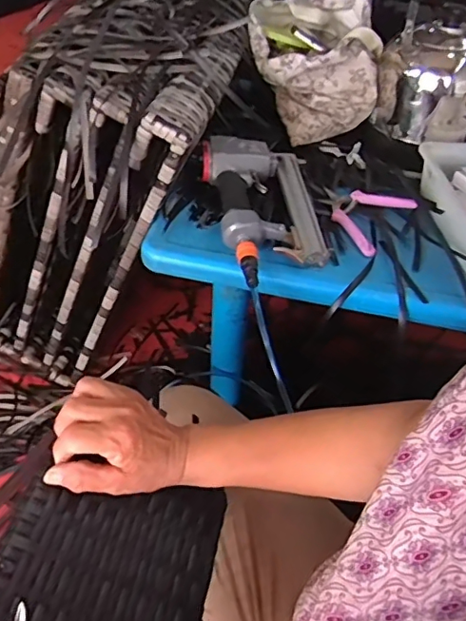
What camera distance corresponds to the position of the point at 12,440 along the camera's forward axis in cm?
104.8

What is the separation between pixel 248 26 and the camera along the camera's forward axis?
866mm

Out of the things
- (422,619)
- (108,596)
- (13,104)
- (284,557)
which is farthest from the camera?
(13,104)

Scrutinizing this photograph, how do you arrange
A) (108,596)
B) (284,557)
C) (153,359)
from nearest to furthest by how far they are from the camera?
(108,596), (284,557), (153,359)

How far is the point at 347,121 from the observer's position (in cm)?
89.1

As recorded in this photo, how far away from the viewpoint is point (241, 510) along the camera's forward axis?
57.8cm

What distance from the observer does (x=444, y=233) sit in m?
0.77

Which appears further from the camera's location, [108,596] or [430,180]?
[430,180]

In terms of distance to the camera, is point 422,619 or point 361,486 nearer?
point 422,619

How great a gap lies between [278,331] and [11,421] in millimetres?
606

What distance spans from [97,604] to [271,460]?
0.18 meters

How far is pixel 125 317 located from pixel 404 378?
68.5cm

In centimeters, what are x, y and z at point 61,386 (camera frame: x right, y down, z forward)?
(-36.3, 16.0, 114.3)

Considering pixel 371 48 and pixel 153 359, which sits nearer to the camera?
pixel 371 48

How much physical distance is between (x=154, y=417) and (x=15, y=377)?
2.508ft

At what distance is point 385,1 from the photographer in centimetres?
116.2

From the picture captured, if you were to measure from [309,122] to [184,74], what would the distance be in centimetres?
25.2

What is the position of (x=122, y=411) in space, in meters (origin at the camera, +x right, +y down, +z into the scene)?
(-0.097, 0.087, 0.472)

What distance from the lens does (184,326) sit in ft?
4.24

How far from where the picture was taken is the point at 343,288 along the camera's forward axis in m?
0.69

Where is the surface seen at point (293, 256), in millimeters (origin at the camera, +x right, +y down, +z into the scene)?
(80, -73, 706)

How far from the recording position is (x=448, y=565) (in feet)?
0.86

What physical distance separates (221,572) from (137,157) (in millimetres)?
496
